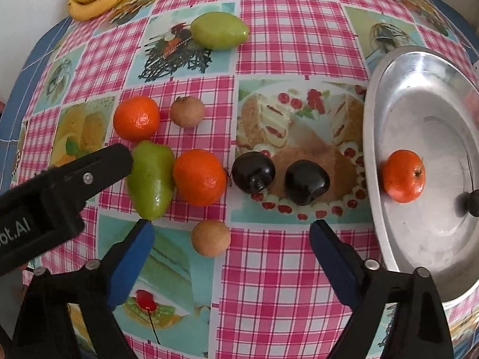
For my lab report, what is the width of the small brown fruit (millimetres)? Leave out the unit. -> 26
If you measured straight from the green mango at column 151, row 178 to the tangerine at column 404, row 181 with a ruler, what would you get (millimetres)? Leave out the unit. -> 167
